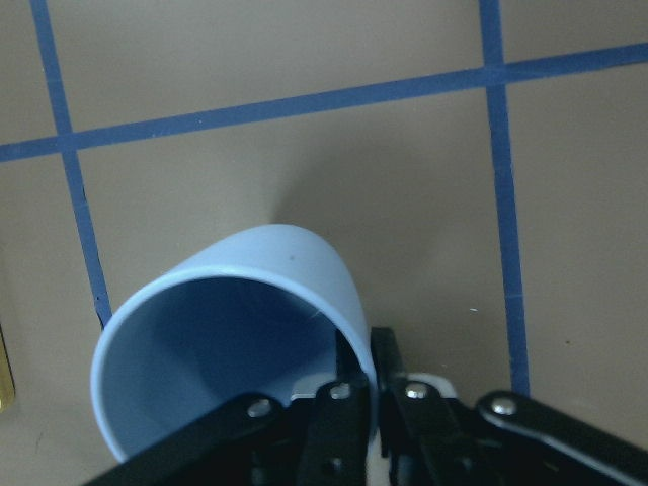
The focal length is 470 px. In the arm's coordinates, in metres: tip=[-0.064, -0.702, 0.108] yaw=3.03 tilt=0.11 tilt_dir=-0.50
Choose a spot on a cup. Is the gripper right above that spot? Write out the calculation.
Cup: pixel (244, 318)
Where the gripper would land: (376, 280)
Offset right in the picture ≈ -0.063 m
Offset up in the picture ≈ -0.010 m
Picture right, in the arm's axes = (cos(yaw), sin(yaw)) = (cos(3.03), sin(3.03)) = (-0.994, 0.111)
Picture up, in the arm's axes = (-sin(yaw), cos(yaw)) = (-0.111, -0.994)
Move = offset right * picture right + offset up * picture up = -0.063 * (-0.994, 0.111) + (-0.010) * (-0.111, -0.994) = (0.064, 0.003) m
Goal = tip + move = (-0.064, -0.702) + (0.064, 0.003) = (0.000, -0.699) m
Distance to move = sqrt(0.064^2 + 0.003^2) = 0.064 m
Lined up (within 0.02 m)? 0.064 >= 0.02, so no
